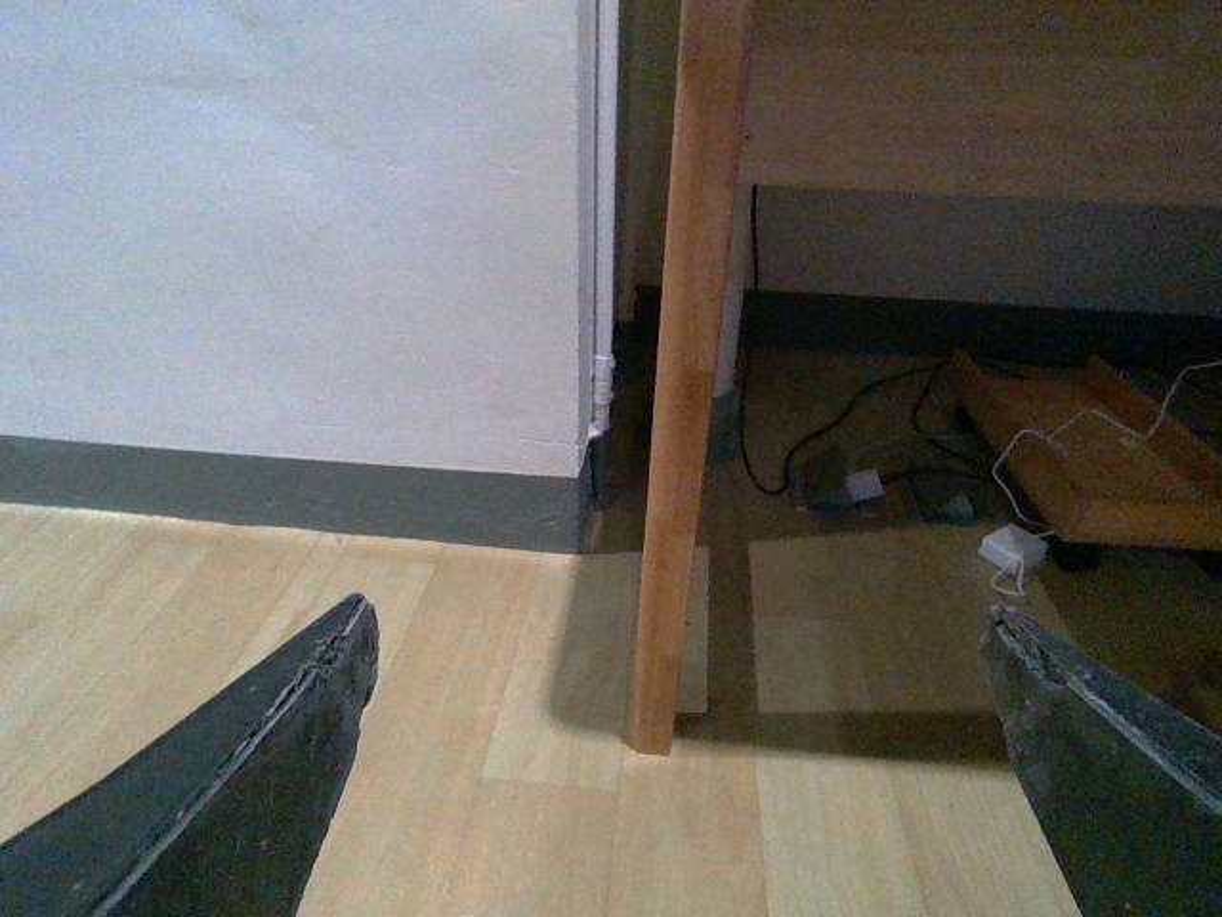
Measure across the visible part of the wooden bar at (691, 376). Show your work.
Physical size ≈ 3.4 cm
Opposite edges: (657, 374), (712, 378)
Size in pixels = √((712 − 657)² + (378 − 374)²) = 55 px
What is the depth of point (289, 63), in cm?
64.7
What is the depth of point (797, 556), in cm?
94.2
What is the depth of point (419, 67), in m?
0.64
